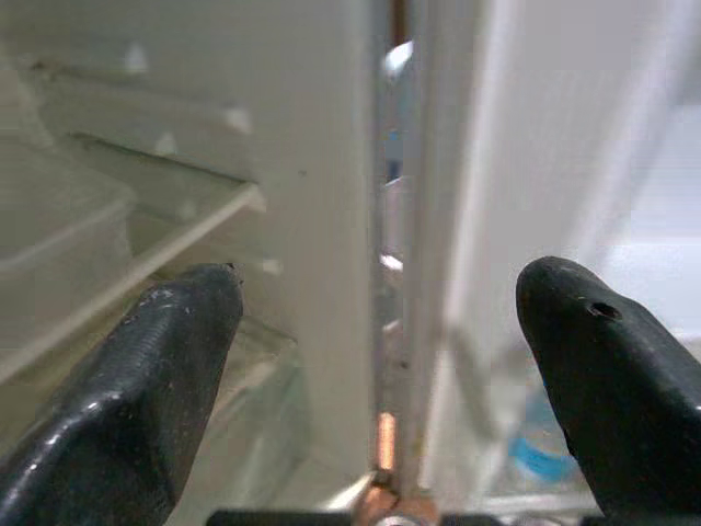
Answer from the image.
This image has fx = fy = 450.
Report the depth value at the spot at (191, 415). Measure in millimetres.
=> Estimated at 74 mm.
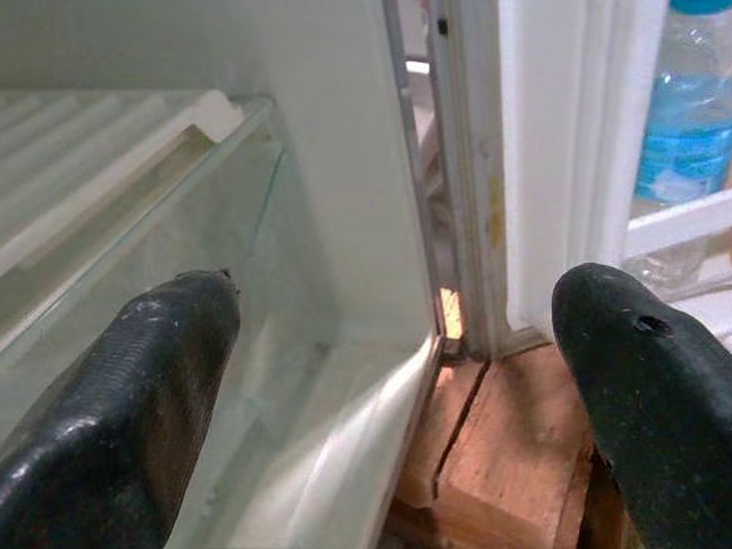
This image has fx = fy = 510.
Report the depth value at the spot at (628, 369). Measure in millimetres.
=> Estimated at 76 mm.
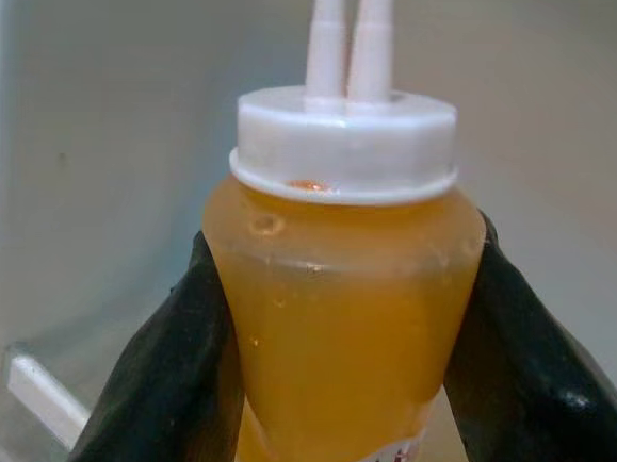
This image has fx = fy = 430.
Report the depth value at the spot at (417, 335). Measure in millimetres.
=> Estimated at 64 mm.
